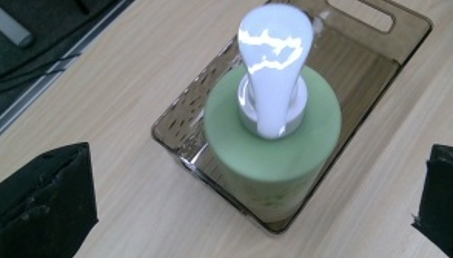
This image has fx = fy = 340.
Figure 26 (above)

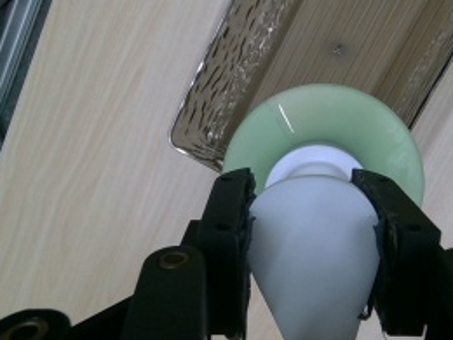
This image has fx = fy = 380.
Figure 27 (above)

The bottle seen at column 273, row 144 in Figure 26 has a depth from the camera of 18 centimeters.
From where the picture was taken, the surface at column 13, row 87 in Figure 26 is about 123 centimeters away.
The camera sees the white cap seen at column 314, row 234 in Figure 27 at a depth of 9 centimeters.
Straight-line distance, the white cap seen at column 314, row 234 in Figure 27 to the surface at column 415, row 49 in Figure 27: 28 centimeters.
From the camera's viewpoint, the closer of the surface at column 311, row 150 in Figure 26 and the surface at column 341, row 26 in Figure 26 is the surface at column 311, row 150 in Figure 26.
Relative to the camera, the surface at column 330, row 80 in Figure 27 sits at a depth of 33 centimeters.
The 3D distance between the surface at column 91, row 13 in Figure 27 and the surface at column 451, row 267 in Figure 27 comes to 40 centimeters.
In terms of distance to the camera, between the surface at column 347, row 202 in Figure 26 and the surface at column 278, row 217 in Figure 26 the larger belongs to the surface at column 347, row 202 in Figure 26.
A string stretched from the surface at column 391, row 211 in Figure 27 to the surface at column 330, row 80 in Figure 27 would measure 26 centimeters.
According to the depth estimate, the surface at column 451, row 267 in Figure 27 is 7 centimeters from the camera.
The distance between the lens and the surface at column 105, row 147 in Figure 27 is 40 centimeters.
